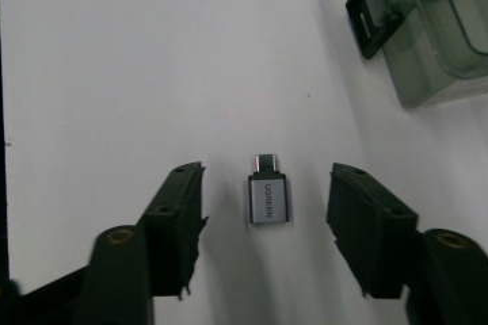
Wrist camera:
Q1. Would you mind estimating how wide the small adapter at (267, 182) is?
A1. 0.5 in.

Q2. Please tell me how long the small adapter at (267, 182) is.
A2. 1.0 in.

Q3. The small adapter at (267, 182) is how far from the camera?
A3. 4.4 in.

